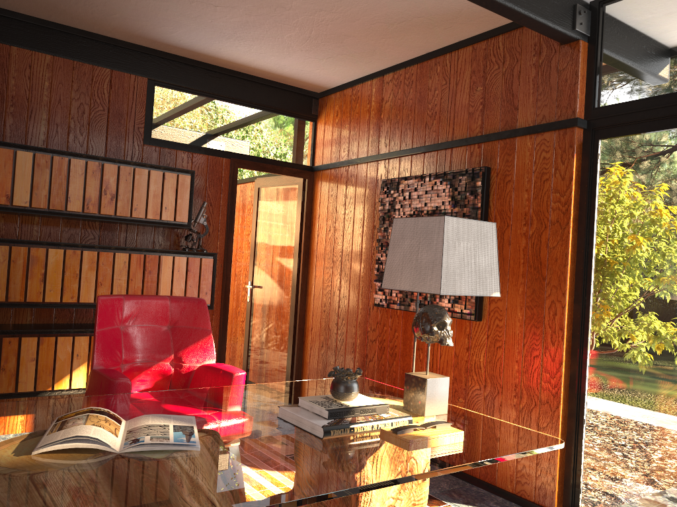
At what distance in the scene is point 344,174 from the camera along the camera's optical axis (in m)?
4.47

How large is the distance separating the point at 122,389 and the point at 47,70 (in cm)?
234

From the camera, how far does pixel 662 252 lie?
260 cm

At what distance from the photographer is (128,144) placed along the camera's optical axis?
3.96 metres

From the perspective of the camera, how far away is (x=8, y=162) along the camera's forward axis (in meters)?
3.27

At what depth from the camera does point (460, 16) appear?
321cm

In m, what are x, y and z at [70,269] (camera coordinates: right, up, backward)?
(-1.59, -0.09, -3.47)

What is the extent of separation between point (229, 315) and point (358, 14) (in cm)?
354

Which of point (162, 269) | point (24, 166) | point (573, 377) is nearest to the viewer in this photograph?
point (573, 377)

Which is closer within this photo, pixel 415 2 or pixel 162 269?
pixel 415 2

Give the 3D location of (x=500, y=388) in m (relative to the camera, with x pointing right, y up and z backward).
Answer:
(0.87, -0.73, -3.17)

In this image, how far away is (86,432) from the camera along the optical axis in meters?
1.56

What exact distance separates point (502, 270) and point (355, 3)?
1.65m

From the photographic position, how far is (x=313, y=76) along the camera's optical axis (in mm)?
4413

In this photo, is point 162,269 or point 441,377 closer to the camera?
point 441,377

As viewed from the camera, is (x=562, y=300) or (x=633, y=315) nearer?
(x=633, y=315)

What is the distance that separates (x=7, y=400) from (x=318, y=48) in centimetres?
293

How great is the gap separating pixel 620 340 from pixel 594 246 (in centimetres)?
47

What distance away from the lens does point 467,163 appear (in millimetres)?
3463

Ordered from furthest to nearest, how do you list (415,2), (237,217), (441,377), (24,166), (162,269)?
1. (237,217)
2. (162,269)
3. (24,166)
4. (415,2)
5. (441,377)

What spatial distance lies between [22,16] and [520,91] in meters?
2.98

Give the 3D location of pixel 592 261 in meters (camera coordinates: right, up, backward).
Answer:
(1.24, -0.04, -2.87)

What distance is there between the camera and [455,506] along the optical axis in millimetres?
2946
